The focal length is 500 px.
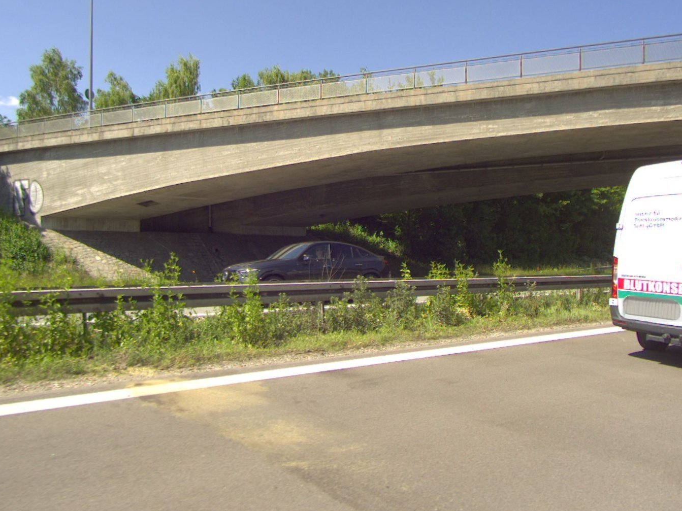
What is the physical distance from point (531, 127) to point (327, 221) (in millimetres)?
22102

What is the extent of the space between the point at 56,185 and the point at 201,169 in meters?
9.53

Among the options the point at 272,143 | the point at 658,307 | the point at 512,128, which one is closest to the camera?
the point at 658,307

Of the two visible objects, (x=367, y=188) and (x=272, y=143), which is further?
(x=367, y=188)

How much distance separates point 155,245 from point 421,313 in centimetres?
2403

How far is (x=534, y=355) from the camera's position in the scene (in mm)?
6889

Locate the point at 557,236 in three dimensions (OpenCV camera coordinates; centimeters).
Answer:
(2176, -186, 5327)

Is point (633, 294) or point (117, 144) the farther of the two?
point (117, 144)

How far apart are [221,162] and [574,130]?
15752mm

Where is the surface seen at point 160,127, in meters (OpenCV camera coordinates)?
(-9.28, -6.30, 24.72)

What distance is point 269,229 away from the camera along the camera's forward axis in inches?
1440

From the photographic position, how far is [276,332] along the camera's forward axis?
25.3 feet

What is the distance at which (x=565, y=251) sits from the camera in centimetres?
5259

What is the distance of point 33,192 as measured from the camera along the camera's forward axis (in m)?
27.4

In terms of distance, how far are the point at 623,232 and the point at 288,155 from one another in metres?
19.0

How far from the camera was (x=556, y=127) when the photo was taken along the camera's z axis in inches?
827

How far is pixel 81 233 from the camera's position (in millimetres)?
28290

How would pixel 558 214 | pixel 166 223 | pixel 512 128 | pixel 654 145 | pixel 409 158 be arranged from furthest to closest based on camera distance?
pixel 558 214 → pixel 166 223 → pixel 654 145 → pixel 409 158 → pixel 512 128

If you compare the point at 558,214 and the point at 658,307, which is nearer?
the point at 658,307

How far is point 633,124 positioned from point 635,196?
18048 mm

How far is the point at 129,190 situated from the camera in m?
25.8

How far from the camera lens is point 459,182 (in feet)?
102

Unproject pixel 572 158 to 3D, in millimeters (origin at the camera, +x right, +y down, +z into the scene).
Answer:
(12863, -5287, 29488)
